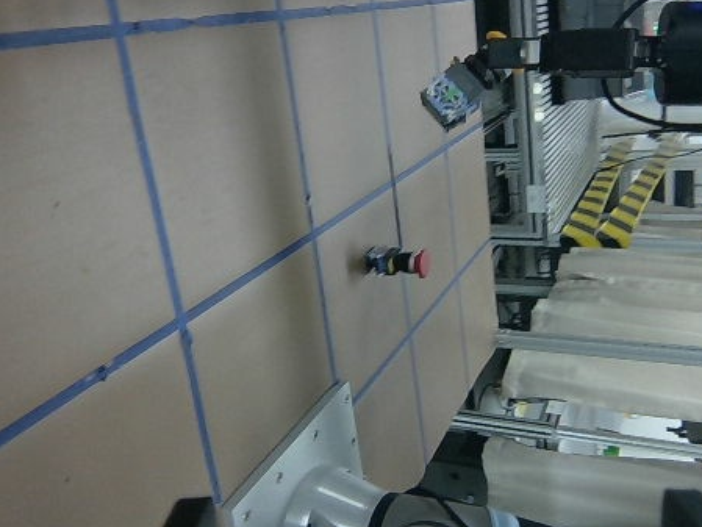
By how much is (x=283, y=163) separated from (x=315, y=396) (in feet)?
0.91

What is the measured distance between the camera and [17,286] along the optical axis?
0.48 m

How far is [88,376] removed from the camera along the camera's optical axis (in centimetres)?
53.5

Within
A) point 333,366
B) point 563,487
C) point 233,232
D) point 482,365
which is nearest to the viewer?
point 233,232

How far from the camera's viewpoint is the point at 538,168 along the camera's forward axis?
6.497 ft

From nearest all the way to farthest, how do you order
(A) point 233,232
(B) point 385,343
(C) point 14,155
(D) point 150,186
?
1. (C) point 14,155
2. (D) point 150,186
3. (A) point 233,232
4. (B) point 385,343

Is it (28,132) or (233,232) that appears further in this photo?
(233,232)

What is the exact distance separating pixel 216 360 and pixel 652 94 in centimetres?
43.9

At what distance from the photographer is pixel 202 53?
2.072ft

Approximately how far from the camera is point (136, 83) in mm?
563

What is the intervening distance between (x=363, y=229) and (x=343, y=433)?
26.0 cm

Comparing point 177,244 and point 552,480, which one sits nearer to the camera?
point 177,244

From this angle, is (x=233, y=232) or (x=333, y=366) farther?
(x=333, y=366)

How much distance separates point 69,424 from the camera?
522 mm

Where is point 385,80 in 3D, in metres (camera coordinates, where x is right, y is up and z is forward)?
(0.047, 0.251, 0.989)

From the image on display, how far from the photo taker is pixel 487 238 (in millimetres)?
1493

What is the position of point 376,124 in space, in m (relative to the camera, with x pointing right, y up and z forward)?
(0.034, 0.186, 0.965)

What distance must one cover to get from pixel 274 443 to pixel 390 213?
386 mm

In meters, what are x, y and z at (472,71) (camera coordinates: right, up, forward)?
(0.102, 0.161, 0.598)

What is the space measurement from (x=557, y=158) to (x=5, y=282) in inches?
75.78

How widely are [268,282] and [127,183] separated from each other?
8.67 inches

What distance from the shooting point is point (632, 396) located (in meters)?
2.25

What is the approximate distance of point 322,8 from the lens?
0.82m
